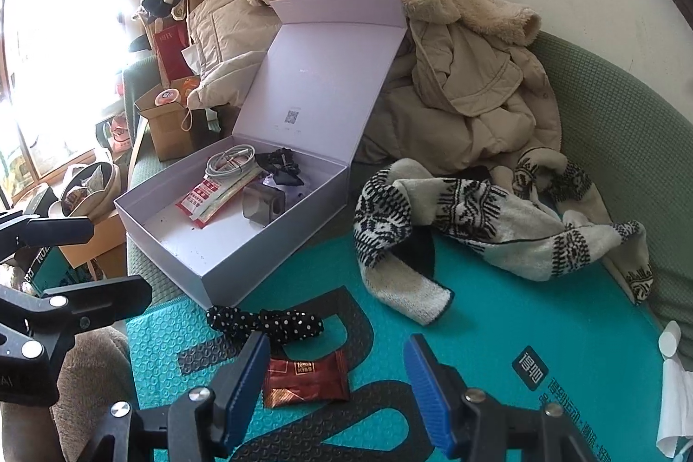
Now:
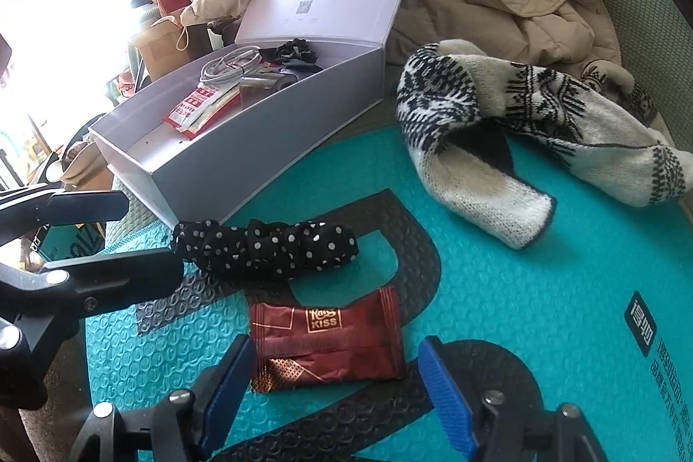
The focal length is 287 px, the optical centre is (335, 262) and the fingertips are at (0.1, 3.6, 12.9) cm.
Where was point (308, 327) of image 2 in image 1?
[295, 371]
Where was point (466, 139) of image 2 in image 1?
[400, 247]
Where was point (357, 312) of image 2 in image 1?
[323, 363]
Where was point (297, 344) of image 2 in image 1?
[290, 380]
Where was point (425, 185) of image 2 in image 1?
[366, 287]
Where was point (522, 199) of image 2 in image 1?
[431, 293]
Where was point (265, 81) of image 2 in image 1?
[262, 196]
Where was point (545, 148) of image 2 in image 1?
[463, 245]
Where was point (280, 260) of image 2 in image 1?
[279, 334]
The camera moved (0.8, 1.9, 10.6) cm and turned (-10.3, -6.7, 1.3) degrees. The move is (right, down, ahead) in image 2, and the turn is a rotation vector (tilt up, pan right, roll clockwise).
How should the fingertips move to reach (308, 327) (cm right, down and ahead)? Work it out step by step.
In image 1: (295, 371)
Lens distortion: too large to triangulate
Depth by eye: about 12.3 cm
Right of the camera = (x - centre x) * depth / focal length = (308 - 335) * 12.3 / 287 = -1.2 cm
Down from the camera = (y - centre y) * depth / focal length = (327 - 262) * 12.3 / 287 = 2.8 cm
Offset = (right, down, depth) - fingertips = (-1.2, 2.8, 12.3) - (0.1, 3.6, 12.9) = (-1.3, -0.8, -0.6) cm
Would the fingertips close on that exact spot? yes
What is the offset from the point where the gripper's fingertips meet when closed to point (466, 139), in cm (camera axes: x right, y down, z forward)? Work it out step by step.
In image 1: (400, 247)
Lens distortion: too large to triangulate
Depth by eye: about 18.0 cm
Right of the camera: about 9.5 cm
Down from the camera: about -9.0 cm
Offset = (right, down, depth) - fingertips = (9.5, -9.0, 18.0) - (0.1, 3.6, 12.9) = (9.4, -12.6, 5.1) cm
Would the fingertips close on that exact spot? no
